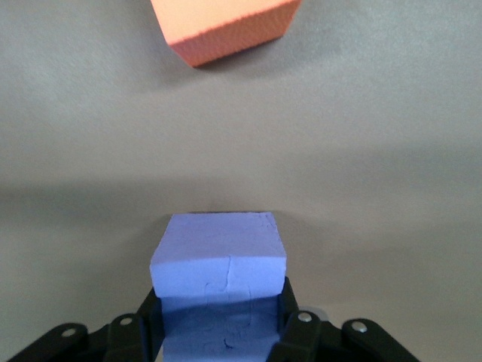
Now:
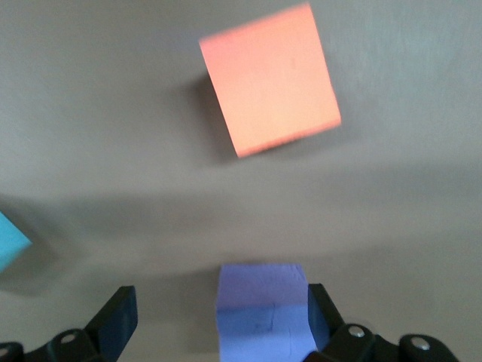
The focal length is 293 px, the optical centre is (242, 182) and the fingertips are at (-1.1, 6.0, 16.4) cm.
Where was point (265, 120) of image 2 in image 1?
out of view
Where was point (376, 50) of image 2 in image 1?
out of view
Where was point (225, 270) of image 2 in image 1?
[175, 220]
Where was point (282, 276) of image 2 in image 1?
[246, 224]
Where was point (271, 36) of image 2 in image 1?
out of view
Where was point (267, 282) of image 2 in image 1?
[227, 232]
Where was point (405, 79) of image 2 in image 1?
out of view
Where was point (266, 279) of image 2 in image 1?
[225, 229]
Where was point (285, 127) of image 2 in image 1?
[229, 7]
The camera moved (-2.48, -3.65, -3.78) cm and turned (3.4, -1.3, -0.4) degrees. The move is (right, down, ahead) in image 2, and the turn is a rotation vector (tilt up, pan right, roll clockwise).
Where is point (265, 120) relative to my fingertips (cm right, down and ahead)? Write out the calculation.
In image 1: out of view, so can't triangulate
Depth by eye ≈ 15.6 cm
Right of the camera = (x − centre x) × depth ÷ focal length = (265 − 242) × 15.6 ÷ 293 = 1.2 cm
Down from the camera = (y − centre y) × depth ÷ focal length = (120 − 182) × 15.6 ÷ 293 = -3.3 cm
Offset = (right, down, depth) − fingertips = (1.2, -3.3, 15.6) − (-1.1, 6.0, 16.4) = (2.3, -9.3, -0.8) cm
Would closing now pinch that exact spot? no
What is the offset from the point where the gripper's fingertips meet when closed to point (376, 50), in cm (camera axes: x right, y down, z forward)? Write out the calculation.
In image 1: out of view, so can't triangulate
Depth by eye ≈ 20.7 cm
Right of the camera ≈ 9.6 cm
Down from the camera ≈ -9.4 cm
Offset = (right, down, depth) − fingertips = (9.6, -9.4, 20.7) − (-1.1, 6.0, 16.4) = (10.7, -15.4, 4.3) cm
Would closing now pinch that exact spot? no
